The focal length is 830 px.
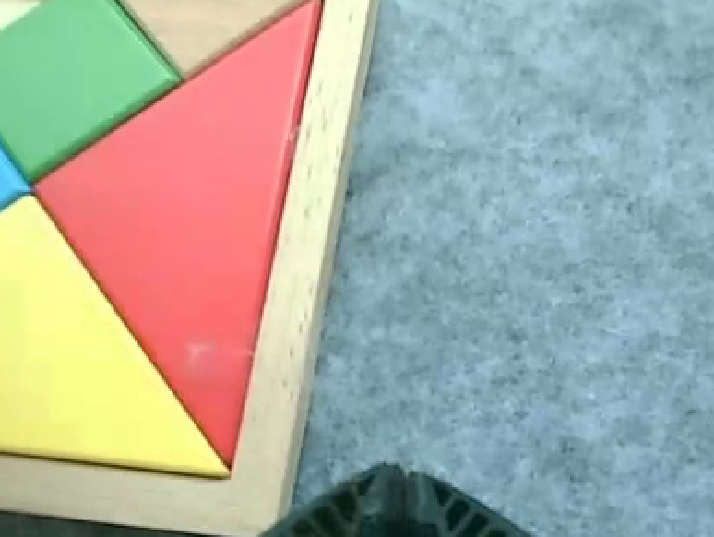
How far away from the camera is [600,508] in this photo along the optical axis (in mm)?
140

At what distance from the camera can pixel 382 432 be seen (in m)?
0.150

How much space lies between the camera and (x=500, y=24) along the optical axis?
17.8 cm

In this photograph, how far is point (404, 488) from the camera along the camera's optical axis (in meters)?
0.119

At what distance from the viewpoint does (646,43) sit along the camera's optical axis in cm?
17.1

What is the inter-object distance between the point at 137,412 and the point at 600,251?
0.090 meters

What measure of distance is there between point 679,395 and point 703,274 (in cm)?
2.4

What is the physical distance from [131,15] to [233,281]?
6.3 centimetres

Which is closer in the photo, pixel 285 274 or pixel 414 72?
pixel 285 274

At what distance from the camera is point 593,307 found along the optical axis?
0.153 meters

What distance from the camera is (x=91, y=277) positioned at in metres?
0.160

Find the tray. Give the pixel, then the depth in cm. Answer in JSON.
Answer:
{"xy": [309, 222], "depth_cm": 15.9}

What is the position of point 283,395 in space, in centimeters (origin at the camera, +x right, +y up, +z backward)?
(-1.3, -2.2, -14.8)

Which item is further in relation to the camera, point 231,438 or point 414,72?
point 414,72

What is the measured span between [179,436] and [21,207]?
5.5 cm

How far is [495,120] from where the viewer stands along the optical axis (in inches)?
6.68

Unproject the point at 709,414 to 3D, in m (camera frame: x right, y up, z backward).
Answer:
(0.063, -0.026, -0.143)
